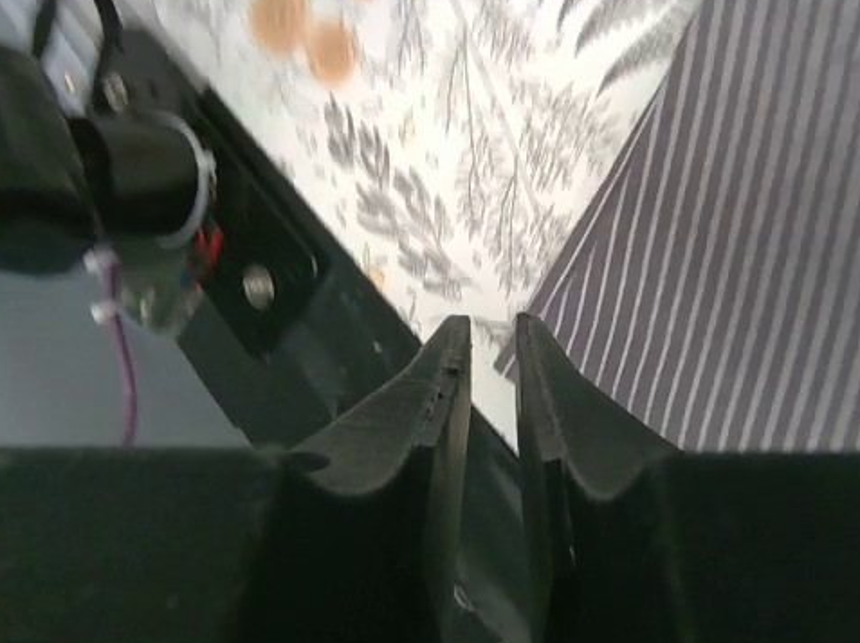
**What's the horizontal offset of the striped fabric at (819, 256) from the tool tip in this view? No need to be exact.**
Right: 4 inches

